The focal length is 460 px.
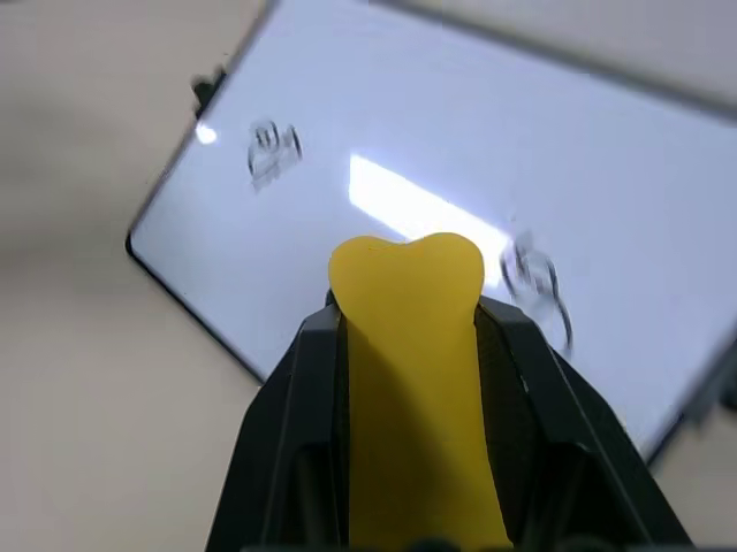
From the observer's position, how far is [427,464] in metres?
0.086

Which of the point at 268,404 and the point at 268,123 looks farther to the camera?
the point at 268,123

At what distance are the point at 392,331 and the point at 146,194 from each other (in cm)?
25.0

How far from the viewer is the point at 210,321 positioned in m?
0.246

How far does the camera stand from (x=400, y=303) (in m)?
0.090

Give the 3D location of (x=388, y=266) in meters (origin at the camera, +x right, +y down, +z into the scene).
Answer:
(0.005, -0.002, 0.092)

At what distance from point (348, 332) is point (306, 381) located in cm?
2.3

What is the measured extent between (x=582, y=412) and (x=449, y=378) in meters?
0.028

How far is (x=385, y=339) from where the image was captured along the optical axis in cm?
8.9

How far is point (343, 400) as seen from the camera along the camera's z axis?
2.96 inches

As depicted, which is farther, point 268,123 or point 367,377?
point 268,123

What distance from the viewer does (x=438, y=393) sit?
88 mm

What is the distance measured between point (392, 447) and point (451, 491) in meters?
0.013

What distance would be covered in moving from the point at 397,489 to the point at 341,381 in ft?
0.087

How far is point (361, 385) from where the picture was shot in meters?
0.089

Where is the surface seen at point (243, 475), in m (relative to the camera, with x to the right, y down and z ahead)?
(-0.016, 0.026, 0.059)

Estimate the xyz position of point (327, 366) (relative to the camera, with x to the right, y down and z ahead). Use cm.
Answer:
(-0.5, 1.4, 7.0)

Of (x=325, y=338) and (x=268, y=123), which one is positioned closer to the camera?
(x=325, y=338)

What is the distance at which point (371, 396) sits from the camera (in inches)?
3.48

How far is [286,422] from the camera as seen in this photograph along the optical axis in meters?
0.063

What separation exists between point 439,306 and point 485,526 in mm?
40
